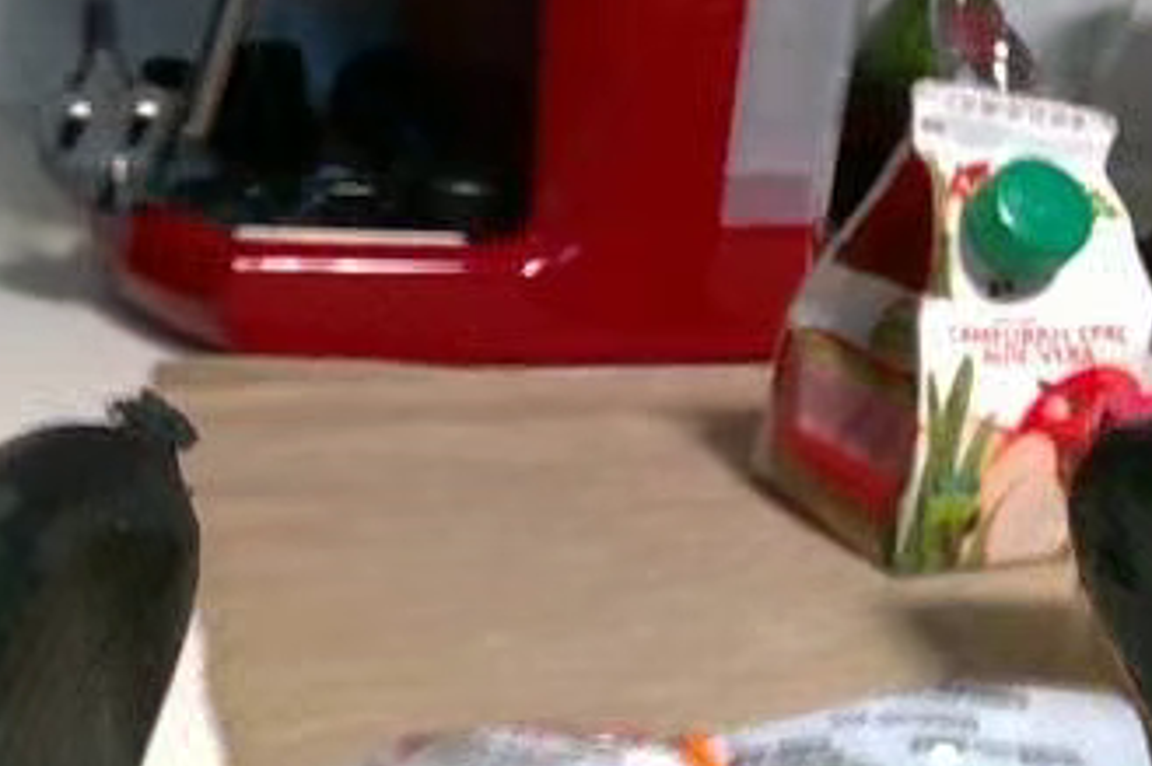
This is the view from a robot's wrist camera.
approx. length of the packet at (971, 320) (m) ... 0.127
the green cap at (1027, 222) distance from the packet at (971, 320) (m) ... 0.027
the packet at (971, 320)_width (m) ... 0.082
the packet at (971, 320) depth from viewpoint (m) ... 0.347
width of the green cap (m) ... 0.031
